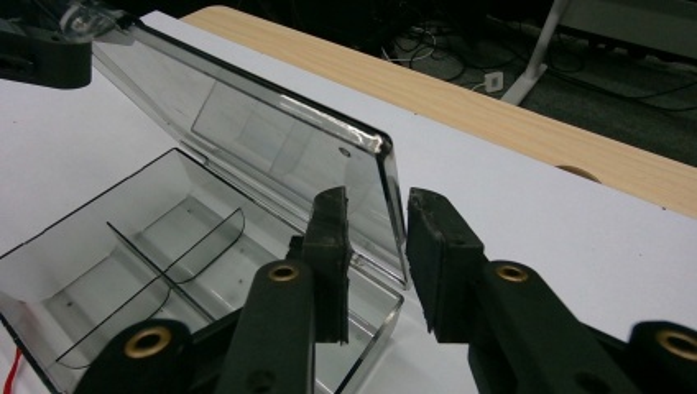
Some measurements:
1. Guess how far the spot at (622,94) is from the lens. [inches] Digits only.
57.2
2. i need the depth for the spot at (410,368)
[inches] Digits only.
7.6
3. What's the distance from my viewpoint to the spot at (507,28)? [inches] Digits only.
71.2
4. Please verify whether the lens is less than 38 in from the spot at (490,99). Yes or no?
yes
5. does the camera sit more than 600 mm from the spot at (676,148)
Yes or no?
yes
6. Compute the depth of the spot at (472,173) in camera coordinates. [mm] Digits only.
284
